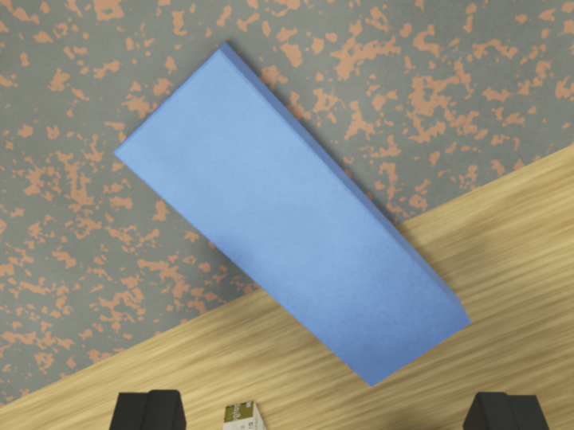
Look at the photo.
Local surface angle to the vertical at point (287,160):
90°
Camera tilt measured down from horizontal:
64°
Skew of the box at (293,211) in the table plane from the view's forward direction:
41°
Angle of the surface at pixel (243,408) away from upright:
0°
